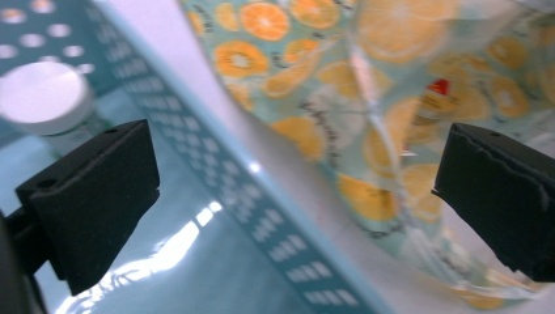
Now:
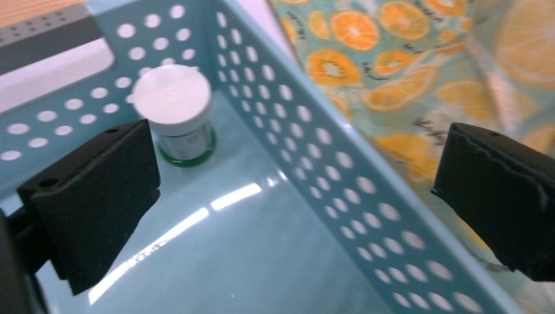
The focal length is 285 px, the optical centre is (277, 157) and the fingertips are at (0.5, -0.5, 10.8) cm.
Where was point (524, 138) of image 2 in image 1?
[388, 111]
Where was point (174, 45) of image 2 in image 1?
[50, 41]
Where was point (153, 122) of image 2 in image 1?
[21, 121]
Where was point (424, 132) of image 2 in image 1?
[307, 114]
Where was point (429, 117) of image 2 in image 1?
[311, 98]
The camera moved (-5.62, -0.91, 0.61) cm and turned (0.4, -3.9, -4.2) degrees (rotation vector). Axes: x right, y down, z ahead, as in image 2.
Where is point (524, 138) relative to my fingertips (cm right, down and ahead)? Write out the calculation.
In image 1: (388, 111)
Lens distortion: small
Without the rotation = (388, 111) rotated by (-0.4, 3.9, 4.2) degrees = (414, 121)
Parallax in x = 414 - 524 = -110 px
Pixels from centre = 414 - 277 = 137 px
Depth = (focal length * move right - pixels from centre * move ahead) / parallax = (285 * (-5.62) - 137 * 0.61) / (-110) = (-1601.7 - 83.57) / (-110) = -1685.27 / (-110) = 15.3 cm
Right of the camera = (x - centre x) * depth / focal length = (524 - 277) * 15.3 / 285 = 13.3 cm
Down from the camera = (y - centre y) * depth / focal length = (138 - 157) * 15.3 / 285 = -1.0 cm
Offset = (right, down, depth) - fingertips = (13.3, -1.0, 15.3) - (0.5, -0.5, 10.8) = (12.8, -0.5, 4.5) cm
Between the fingers? no
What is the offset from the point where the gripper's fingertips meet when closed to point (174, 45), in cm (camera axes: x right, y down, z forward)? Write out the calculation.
In image 1: (50, 41)
Lens distortion: small
Without the rotation = (50, 41) rotated by (-0.4, 3.9, 4.2) degrees = (89, 34)
Parallax in x = 89 - 174 = -85 px
Pixels from centre = 89 - 277 = -188 px
Depth = (focal length * move right - pixels from centre * move ahead) / parallax = (285 * (-5.62) - (-188) * 0.61) / (-85) = (-1601.7 - (-114.68)) / (-85) = -1487.02 / (-85) = 17.5 cm
Right of the camera = (x - centre x) * depth / focal length = (174 - 277) * 17.5 / 285 = -6.3 cm
Down from the camera = (y - centre y) * depth / focal length = (45 - 157) * 17.5 / 285 = -6.9 cm
Offset = (right, down, depth) - fingertips = (-6.3, -6.9, 17.5) - (0.5, -0.5, 10.8) = (-6.8, -6.4, 6.7) cm
Between the fingers? no
